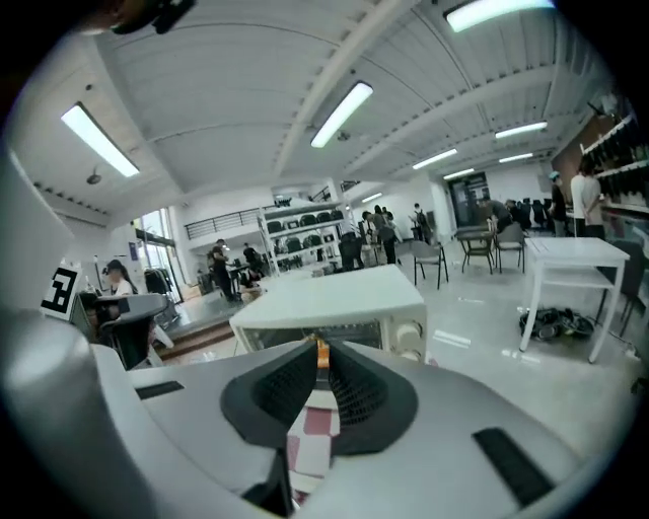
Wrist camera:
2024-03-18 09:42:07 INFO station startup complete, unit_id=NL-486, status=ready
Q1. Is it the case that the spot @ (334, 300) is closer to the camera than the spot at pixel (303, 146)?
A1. yes

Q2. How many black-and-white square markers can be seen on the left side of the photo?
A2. Just one.

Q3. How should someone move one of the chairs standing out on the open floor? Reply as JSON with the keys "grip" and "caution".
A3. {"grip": "hold it by the backrest and seat", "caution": "lift it rather than dragging it, so the legs don't scratch the floor"}

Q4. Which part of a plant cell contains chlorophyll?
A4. The chloroplast.

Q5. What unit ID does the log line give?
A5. NL-486

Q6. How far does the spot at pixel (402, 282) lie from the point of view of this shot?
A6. 33 cm

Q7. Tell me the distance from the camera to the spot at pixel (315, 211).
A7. 342 cm

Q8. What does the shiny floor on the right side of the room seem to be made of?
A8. It seems to be made of glossy, polished tile.

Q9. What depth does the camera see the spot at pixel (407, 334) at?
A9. 22 cm

